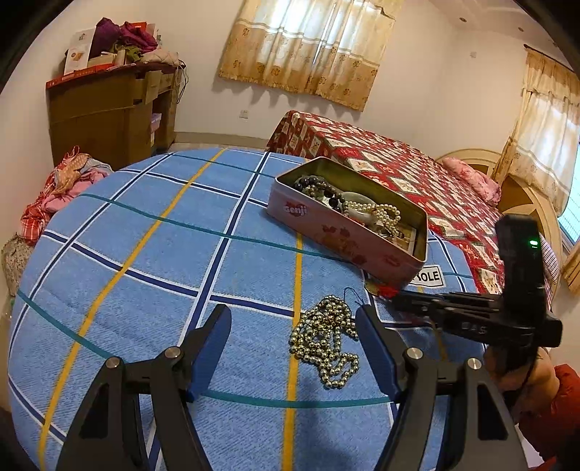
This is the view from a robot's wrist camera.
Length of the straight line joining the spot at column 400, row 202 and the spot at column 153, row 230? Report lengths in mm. 343 millimeters
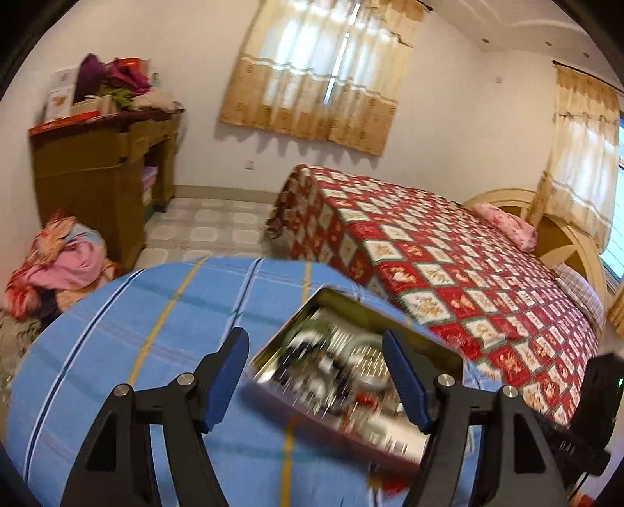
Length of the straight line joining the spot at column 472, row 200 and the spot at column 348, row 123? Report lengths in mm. 1485 millimeters
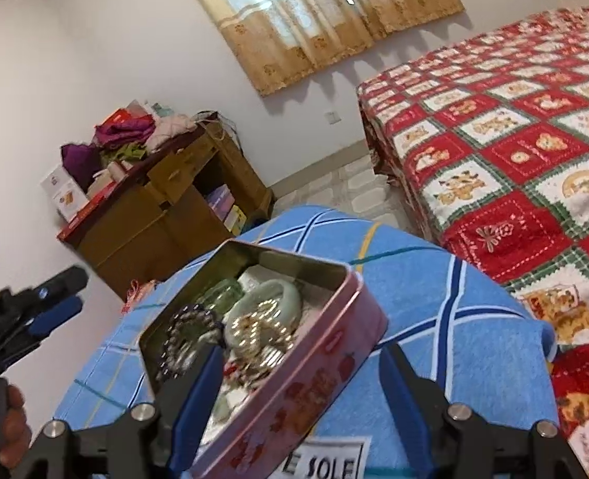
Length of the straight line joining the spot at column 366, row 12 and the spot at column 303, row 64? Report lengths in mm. 539 millimeters
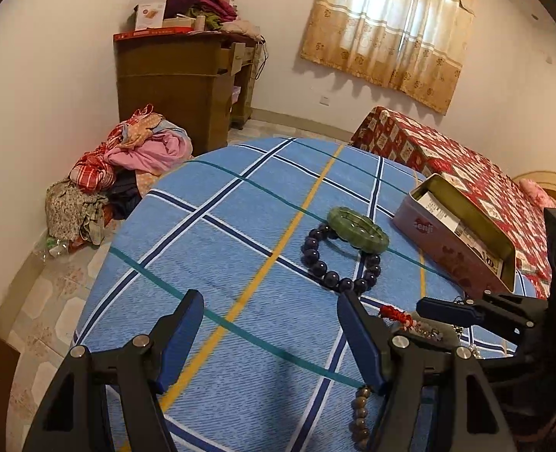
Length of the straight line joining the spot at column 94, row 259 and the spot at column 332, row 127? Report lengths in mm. 2157 millimeters
